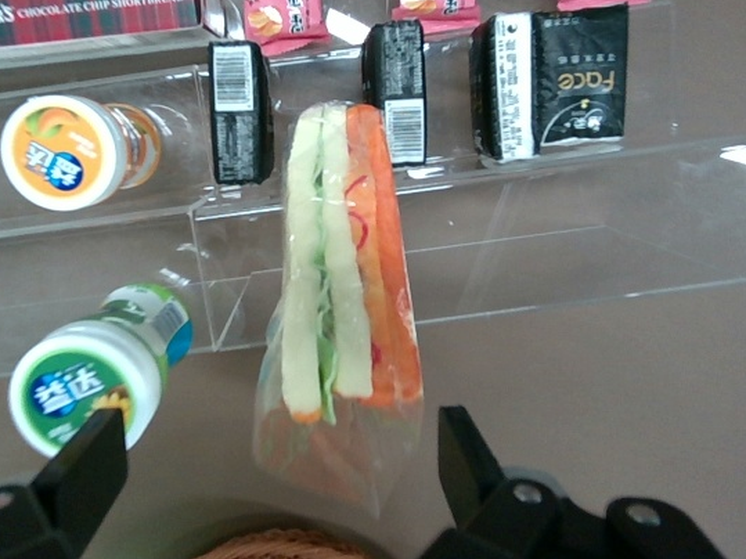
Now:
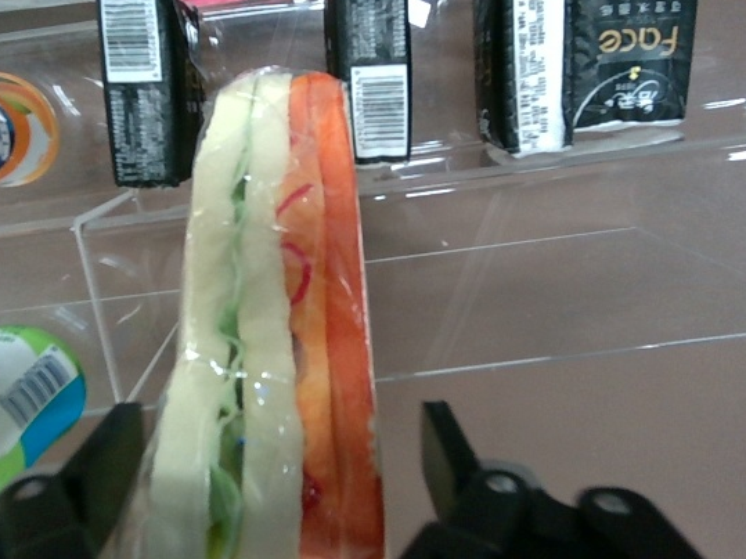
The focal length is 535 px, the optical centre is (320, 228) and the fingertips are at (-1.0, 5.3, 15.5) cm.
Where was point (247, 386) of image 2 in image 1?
[334, 294]
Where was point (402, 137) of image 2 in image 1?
[420, 149]
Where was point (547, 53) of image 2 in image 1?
[520, 90]
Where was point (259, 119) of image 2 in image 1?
[327, 135]
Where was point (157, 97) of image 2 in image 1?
[249, 121]
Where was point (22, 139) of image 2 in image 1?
[142, 151]
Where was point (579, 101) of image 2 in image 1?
[545, 123]
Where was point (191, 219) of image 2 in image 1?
[289, 198]
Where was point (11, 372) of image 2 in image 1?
[152, 310]
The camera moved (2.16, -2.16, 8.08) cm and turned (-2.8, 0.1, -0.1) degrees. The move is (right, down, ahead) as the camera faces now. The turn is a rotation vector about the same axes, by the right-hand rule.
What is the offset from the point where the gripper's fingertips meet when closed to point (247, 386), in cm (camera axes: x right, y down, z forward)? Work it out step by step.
Same point in image 1: (334, 294)
Lens distortion: small
Without the rotation = (334, 294) rotated by (2.8, -0.1, 0.1) degrees = (333, 268)
Disparity in y = 268 - 386 = -118 px
Pixels from centre = 268 - 228 = 40 px
Depth = (focal length * move down - pixels from centre * move ahead) / disparity = (535 * (-2.16) - 40 * 8.08) / (-118) = (-1155.6 - 323.2) / (-118) = -1478.8 / (-118) = 12.5 cm
Right of the camera = (x - centre x) * depth / focal length = (247 - 320) * 12.5 / 535 = -1.7 cm
Down from the camera = (y - centre y) * depth / focal length = (386 - 228) * 12.5 / 535 = 3.7 cm
From the fingertips = (right, down, depth) - fingertips = (-1.7, 3.7, 12.5) - (-1.0, 5.3, 15.5) = (-0.7, -1.6, -3.0) cm
Is that point where the fingertips would close? no
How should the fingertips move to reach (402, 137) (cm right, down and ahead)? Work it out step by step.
Same point in image 1: (420, 149)
Lens distortion: small
Without the rotation = (420, 149) rotated by (2.8, -0.1, 0.1) degrees = (420, 122)
Disparity in x = 420 - 402 = 18 px
Pixels from centre = 420 - 320 = 100 px
Depth = (focal length * move right - pixels from centre * move ahead) / disparity = (535 * 2.16 - 100 * 8.08) / 18 = (1155.6 - 808) / 18 = 347.6 / 18 = 19.3 cm
Right of the camera = (x - centre x) * depth / focal length = (402 - 320) * 19.3 / 535 = 3.0 cm
Down from the camera = (y - centre y) * depth / focal length = (137 - 228) * 19.3 / 535 = -3.3 cm
From the fingertips = (right, down, depth) - fingertips = (3.0, -3.3, 19.3) - (-1.0, 5.3, 15.5) = (4.0, -8.6, 3.8) cm
Is that point where the fingertips would close? no
